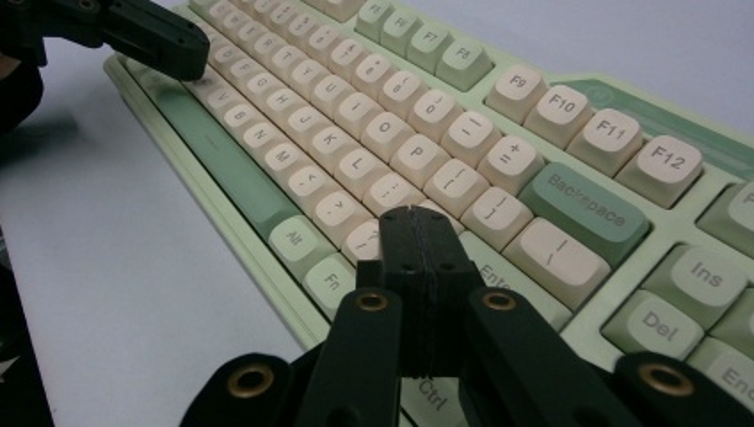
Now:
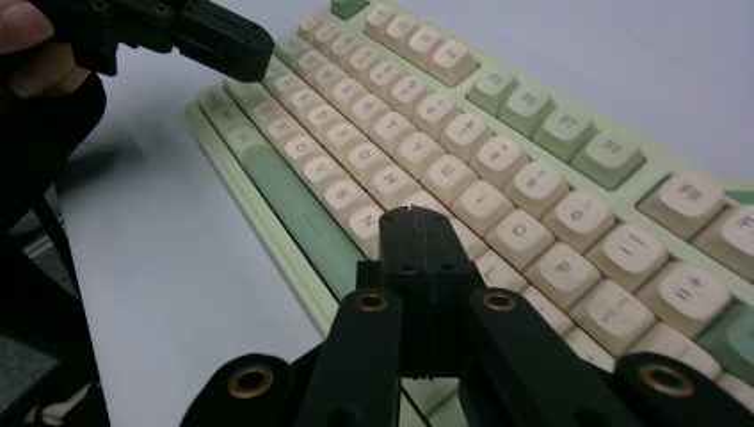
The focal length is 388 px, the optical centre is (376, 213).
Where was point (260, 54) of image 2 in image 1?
moved
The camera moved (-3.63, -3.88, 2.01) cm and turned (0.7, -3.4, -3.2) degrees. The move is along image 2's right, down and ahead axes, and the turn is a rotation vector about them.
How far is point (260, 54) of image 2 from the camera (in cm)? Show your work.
Same point in image 1: it moved, so can't triangulate
Depth ≈ 17.9 cm
